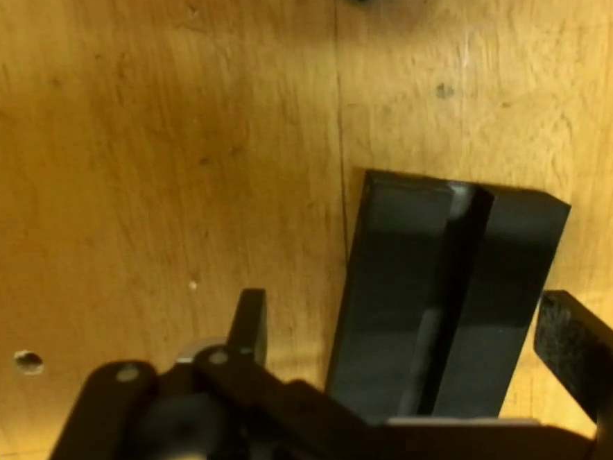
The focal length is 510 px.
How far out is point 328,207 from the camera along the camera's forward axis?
171 millimetres

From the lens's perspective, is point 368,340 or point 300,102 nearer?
point 300,102

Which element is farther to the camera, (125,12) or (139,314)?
(139,314)

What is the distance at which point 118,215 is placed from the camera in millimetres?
168

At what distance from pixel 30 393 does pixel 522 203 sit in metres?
0.188

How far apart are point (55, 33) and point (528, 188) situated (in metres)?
0.155

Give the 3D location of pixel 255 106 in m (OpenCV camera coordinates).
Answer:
(-0.016, -0.038, 0.158)

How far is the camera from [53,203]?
165 mm

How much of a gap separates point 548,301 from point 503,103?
0.063 m

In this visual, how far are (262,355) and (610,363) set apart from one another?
8.7cm

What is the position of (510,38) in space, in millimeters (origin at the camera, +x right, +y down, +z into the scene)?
(61, -58, 154)

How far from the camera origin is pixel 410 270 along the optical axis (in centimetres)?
17.0

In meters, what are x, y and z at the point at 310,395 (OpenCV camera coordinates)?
(0.001, 0.031, 0.094)

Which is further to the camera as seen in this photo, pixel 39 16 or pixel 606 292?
pixel 606 292

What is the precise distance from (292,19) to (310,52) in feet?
0.034

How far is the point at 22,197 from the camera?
6.45 inches

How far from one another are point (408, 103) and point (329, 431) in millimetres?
109

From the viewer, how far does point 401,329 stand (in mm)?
177

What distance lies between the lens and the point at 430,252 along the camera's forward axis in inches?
6.59

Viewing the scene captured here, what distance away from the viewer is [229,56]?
0.499 feet

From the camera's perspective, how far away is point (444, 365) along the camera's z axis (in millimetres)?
181
